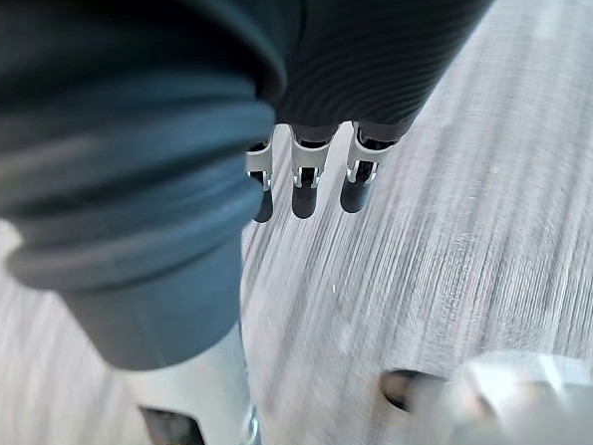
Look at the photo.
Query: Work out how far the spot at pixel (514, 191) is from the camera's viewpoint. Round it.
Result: 54 cm
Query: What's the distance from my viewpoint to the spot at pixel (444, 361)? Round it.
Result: 49 cm
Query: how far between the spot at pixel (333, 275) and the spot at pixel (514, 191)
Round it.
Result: 35 cm
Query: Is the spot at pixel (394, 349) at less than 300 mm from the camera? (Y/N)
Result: N
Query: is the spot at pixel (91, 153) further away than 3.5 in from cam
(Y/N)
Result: N
